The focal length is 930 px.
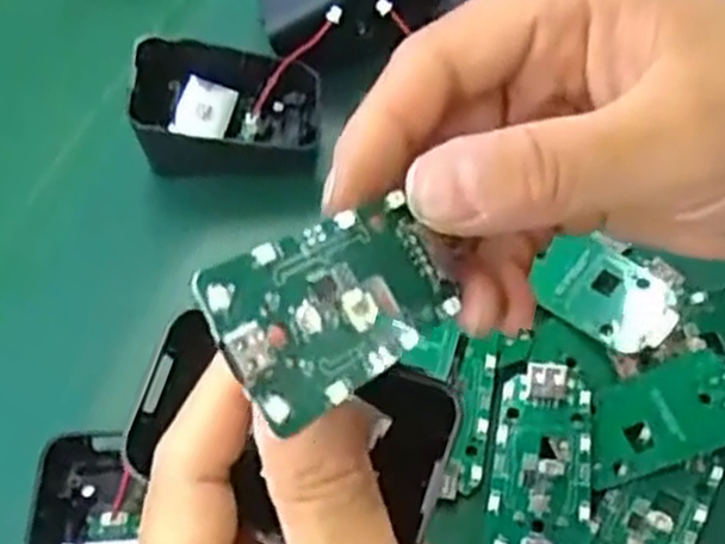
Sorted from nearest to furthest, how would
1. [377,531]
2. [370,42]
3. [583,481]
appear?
[377,531] < [583,481] < [370,42]

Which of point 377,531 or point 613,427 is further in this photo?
point 613,427

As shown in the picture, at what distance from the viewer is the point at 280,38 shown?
35.5 cm

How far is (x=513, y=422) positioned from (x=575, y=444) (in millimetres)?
21

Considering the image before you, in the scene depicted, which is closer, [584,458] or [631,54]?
[631,54]

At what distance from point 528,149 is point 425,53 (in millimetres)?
31

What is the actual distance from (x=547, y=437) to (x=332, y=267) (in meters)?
0.154

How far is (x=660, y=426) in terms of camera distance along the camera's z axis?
0.303 m

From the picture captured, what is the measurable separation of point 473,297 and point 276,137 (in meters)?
0.170

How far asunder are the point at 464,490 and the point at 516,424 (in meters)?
0.028

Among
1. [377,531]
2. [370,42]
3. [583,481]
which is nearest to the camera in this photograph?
[377,531]

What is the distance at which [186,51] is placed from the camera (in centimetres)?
34.9

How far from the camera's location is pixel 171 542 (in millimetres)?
182

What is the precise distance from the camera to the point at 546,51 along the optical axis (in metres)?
0.196

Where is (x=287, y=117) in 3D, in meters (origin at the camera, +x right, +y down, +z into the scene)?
(-0.029, -0.060, 0.362)

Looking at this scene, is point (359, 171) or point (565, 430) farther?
point (565, 430)

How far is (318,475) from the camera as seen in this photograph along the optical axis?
180 mm

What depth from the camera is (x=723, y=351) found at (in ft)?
1.062

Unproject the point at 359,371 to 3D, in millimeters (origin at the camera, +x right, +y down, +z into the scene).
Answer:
(-1, 19, 173)

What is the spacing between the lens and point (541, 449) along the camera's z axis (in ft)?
0.993

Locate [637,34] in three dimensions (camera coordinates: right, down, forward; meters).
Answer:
(0.056, -0.049, 0.190)

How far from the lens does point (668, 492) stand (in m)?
0.298
